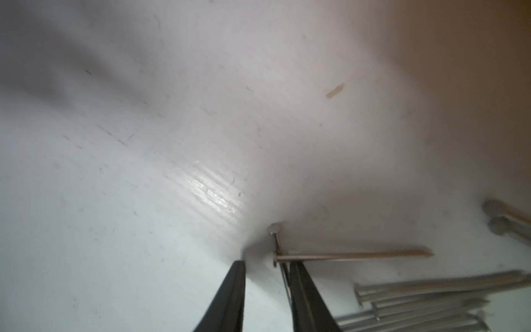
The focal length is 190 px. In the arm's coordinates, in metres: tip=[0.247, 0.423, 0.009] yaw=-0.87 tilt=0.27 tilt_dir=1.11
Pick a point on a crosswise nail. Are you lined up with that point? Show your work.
Crosswise nail: at (354, 256)
Spot straight below the gripper: (267, 270)
Error right in the image ≈ 0.039 m
Error up in the image ≈ 0.014 m
Image right, in the arm's axes = (cos(yaw), sin(yaw)) = (cos(-0.87), sin(-0.87)) = (0.645, -0.764)
Image up, in the arm's axes = (-sin(yaw), cos(yaw)) = (0.764, 0.645)
Move = error right × image right + error up × image up = 0.039 × (0.645, -0.764) + 0.014 × (0.764, 0.645) = (0.036, -0.021) m
Goal = tip + move = (0.247, 0.423) + (0.036, -0.021) = (0.283, 0.402) m
Distance to move = √(0.036² + (-0.021)²) = 0.042 m
Lined up (within 0.02 m)? 0.042 ≥ 0.02, so no
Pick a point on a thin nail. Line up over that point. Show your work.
Thin nail: at (275, 229)
Spot straight below the gripper: (267, 270)
Error right in the image ≈ 0.004 m
Error up in the image ≈ 0.024 m
Image right, in the arm's axes = (cos(yaw), sin(yaw)) = (cos(-0.87), sin(-0.87)) = (0.645, -0.764)
Image up, in the arm's axes = (-sin(yaw), cos(yaw)) = (0.764, 0.645)
Move = error right × image right + error up × image up = 0.004 × (0.645, -0.764) + 0.024 × (0.764, 0.645) = (0.021, 0.012) m
Goal = tip + move = (0.247, 0.423) + (0.021, 0.012) = (0.268, 0.435) m
Distance to move = √(0.021² + 0.012²) = 0.024 m
Lined up before moving (within 0.02 m)? 0.024 ≥ 0.02, so no
